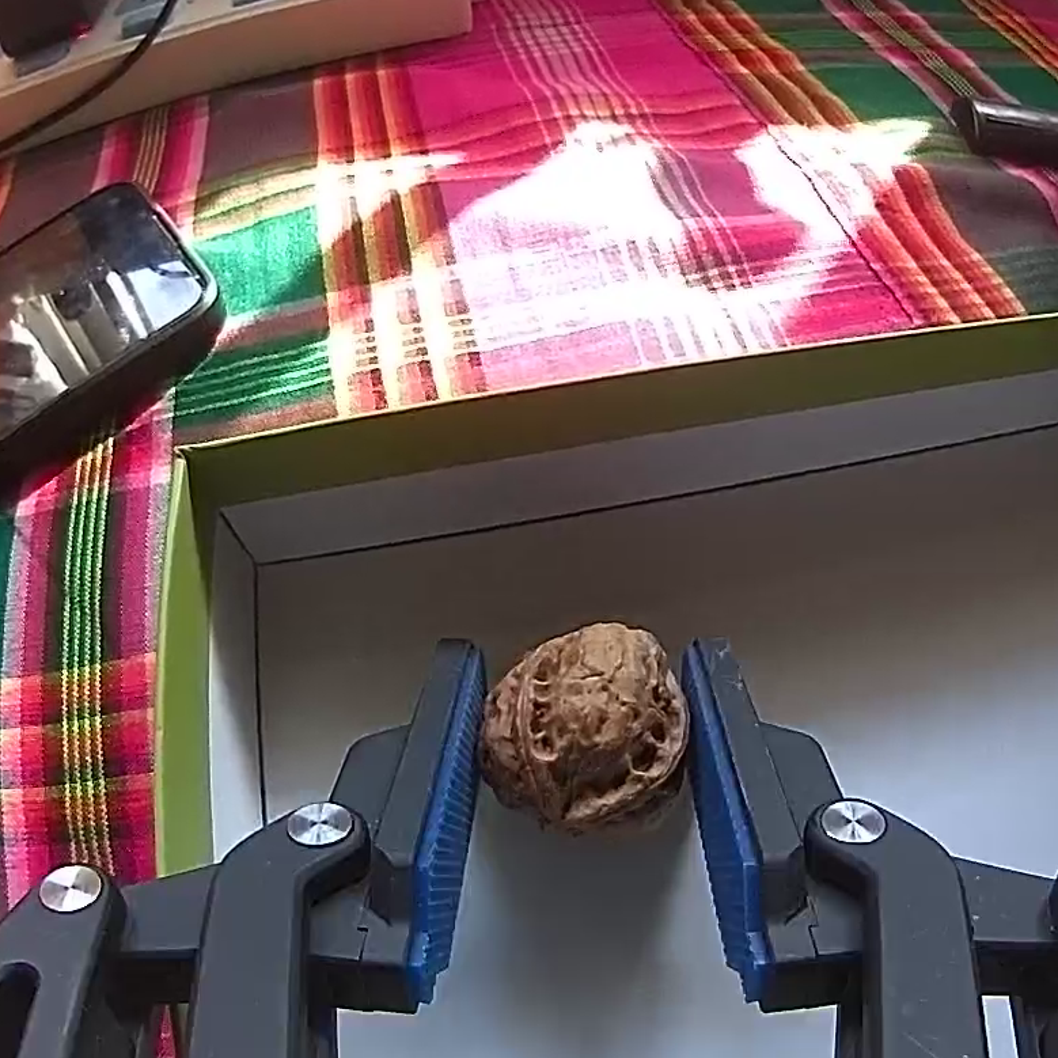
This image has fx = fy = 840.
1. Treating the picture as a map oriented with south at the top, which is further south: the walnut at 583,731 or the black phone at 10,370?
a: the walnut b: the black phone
b
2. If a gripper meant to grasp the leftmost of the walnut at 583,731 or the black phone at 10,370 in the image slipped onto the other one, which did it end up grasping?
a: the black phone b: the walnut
b
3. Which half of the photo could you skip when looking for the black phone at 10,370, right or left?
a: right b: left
a
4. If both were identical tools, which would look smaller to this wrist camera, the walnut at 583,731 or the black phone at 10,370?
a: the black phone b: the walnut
a
